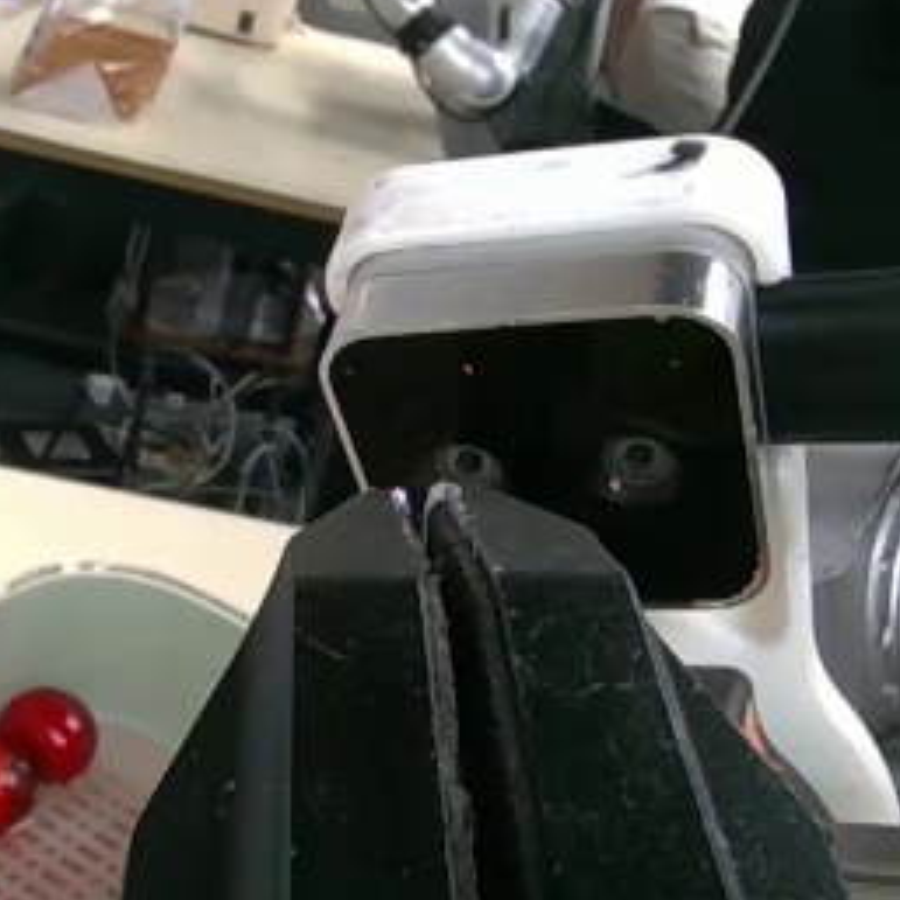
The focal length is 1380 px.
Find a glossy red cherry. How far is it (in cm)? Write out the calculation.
Location: (47, 726)
Edges: (16, 697), (85, 767)
Size in pixels = sqrt((85 - 16)^2 + (767 - 697)^2) = 98 px
True size ≈ 3.0 cm
Depth = focal length * true size / size in pixels = 1380 * 3.0 / 98 = 42.2 cm
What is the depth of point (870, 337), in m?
0.129
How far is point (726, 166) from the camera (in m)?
0.138
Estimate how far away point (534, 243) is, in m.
0.137
